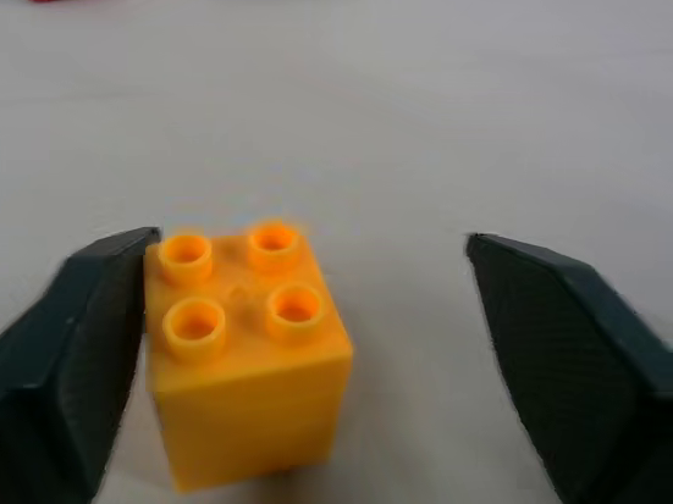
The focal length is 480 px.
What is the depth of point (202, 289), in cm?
9.0
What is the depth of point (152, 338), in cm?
8.1
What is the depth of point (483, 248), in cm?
9.6
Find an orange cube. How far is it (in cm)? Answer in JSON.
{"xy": [251, 356], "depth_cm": 8.1}
